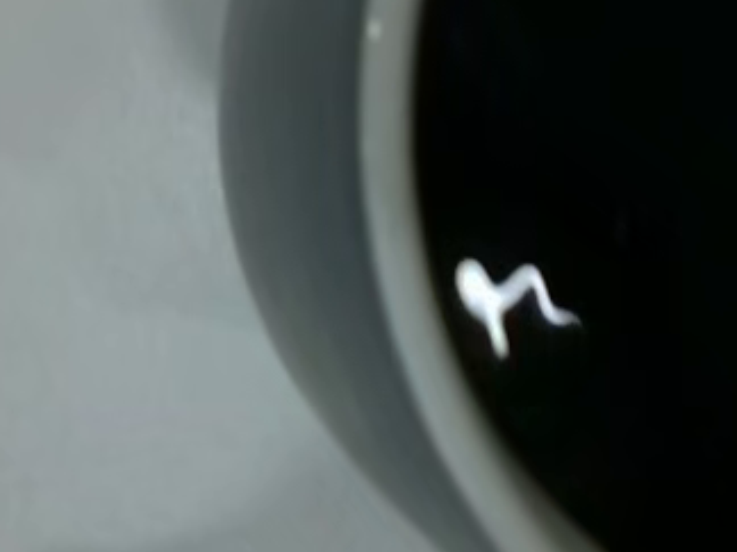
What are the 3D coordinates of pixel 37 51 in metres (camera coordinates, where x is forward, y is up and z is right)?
(0.158, 0.026, -0.038)

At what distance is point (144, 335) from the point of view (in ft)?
0.536

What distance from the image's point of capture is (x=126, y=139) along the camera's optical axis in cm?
16.1

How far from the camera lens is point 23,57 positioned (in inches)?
6.22

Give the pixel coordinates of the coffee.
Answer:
[701, 166]

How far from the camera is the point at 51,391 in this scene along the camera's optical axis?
16.3cm

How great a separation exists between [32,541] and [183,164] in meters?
0.050

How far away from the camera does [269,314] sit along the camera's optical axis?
16.4 centimetres

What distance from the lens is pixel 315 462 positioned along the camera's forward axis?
0.551 ft

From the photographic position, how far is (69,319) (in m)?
0.162

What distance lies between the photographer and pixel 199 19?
0.160m

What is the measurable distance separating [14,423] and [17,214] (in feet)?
0.083

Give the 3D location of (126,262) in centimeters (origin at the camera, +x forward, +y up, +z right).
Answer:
(16.2, 0.2, -2.9)
